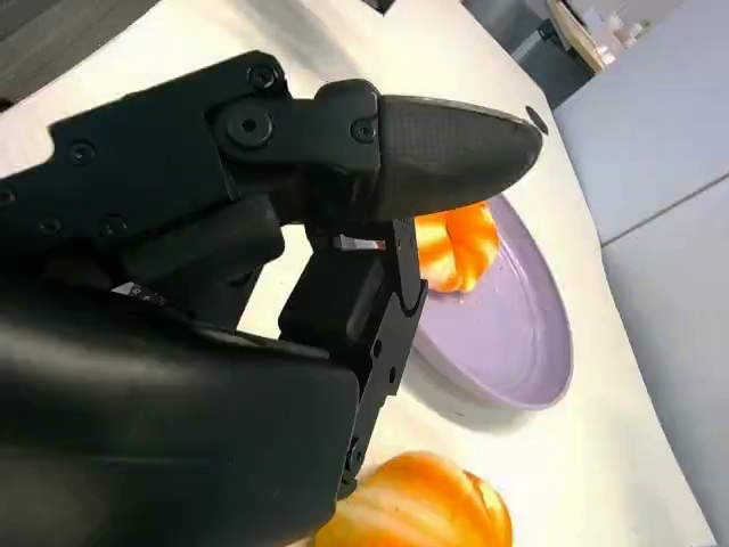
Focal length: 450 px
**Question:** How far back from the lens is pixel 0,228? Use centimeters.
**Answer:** About 5.8 cm

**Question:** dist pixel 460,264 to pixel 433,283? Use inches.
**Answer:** About 1.1 in

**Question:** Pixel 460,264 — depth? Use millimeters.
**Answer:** About 273 mm

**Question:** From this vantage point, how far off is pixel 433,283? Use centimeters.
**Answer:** About 25.8 cm

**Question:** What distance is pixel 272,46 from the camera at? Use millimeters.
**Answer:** About 306 mm

